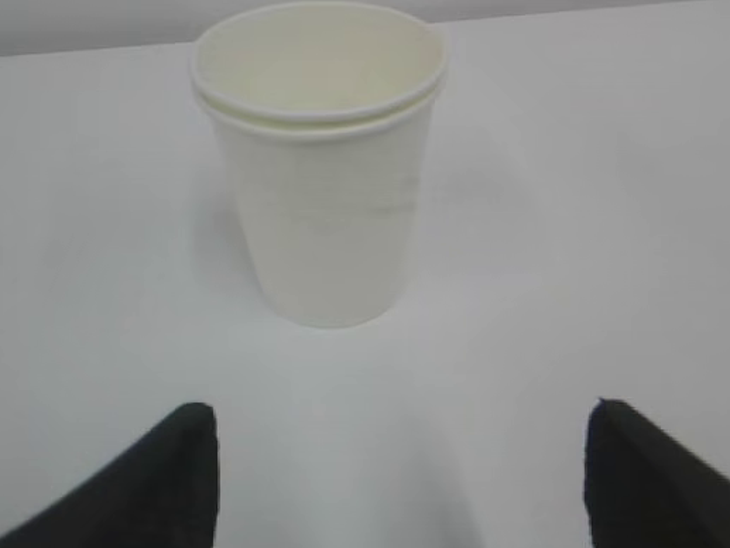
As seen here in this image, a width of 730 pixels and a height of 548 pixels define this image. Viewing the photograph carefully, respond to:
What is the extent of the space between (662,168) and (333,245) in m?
0.17

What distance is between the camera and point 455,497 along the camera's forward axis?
0.617 ft

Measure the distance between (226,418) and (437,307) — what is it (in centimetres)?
8.1

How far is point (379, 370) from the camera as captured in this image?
223 millimetres

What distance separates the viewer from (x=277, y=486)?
0.630ft

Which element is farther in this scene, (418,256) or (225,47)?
(418,256)

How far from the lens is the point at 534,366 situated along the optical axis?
222mm

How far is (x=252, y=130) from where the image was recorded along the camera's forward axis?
0.601ft

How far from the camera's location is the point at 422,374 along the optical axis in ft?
0.72

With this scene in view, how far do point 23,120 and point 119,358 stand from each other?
0.17 meters

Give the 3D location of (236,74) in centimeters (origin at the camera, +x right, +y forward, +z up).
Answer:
(-3.7, 20.5, 5.8)

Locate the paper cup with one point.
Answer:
(318, 167)

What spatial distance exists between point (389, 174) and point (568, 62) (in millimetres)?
230

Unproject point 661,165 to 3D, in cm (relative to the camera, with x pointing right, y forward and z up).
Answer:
(13.2, 30.6, 4.8)

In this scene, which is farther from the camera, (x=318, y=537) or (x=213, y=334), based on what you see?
(x=213, y=334)

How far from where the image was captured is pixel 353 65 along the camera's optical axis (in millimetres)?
217

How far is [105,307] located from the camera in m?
0.25
